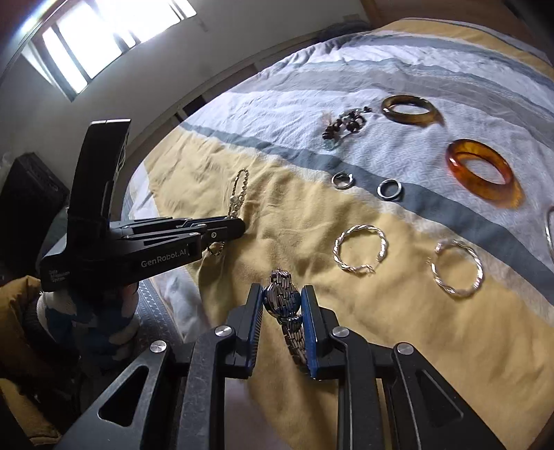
Question: Which is nearest the camera out of the surface at [133, 228] and the watch at [286, 302]? Tell me briefly.
Answer: The watch at [286, 302], I think.

Question: closest to cam between the surface at [411, 204] and the surface at [382, 109]? Tell me briefly.
Answer: The surface at [411, 204] is the nearer one.

Question: Estimate how far from the lens the surface at [169, 116] is. Tell me briefly.
Answer: About 110.6 centimeters.

Question: Measured from the camera, is the surface at [237, 107] farther than the surface at [375, 140]? (Y/N)
Answer: Y

Question: How much distance separates the camera from the surface at [291, 160]? Tell me briefly.
Answer: 23.8 centimeters or so.

Question: Between the watch at [286, 302] and the surface at [375, 140], what's the distance? Tell me briefly.
Answer: I get 18.7 centimeters.

